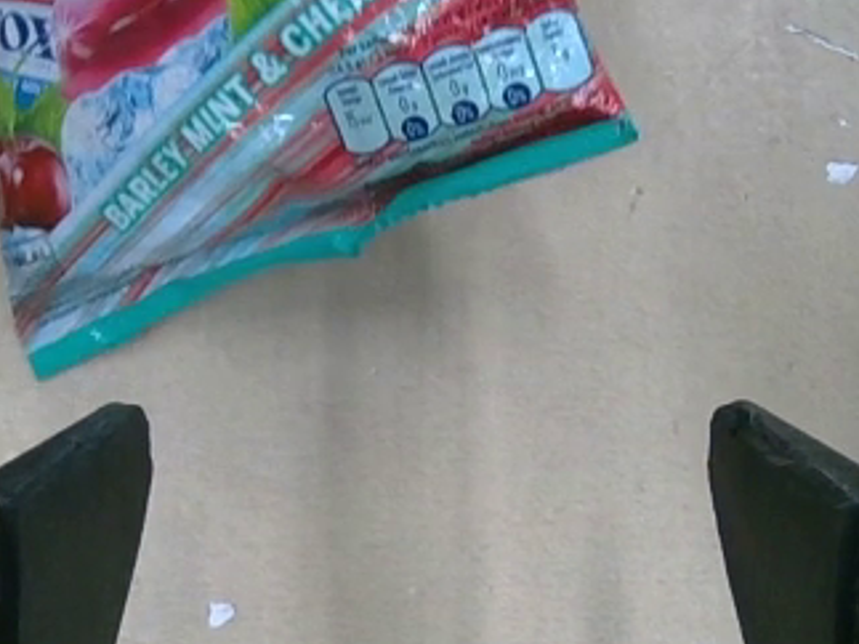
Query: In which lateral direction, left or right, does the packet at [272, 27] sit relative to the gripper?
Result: My answer: left.
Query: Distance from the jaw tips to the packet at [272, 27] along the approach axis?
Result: Roughly 2 inches.
